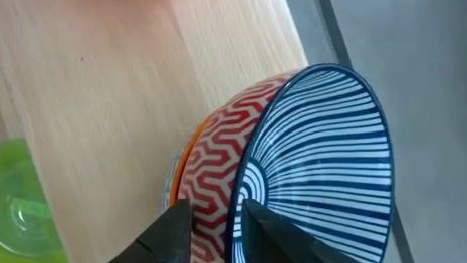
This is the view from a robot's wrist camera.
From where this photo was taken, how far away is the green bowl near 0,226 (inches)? about 11.1 inches
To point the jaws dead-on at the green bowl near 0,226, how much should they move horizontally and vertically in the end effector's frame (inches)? left: 7.0 inches; down: 3.8 inches
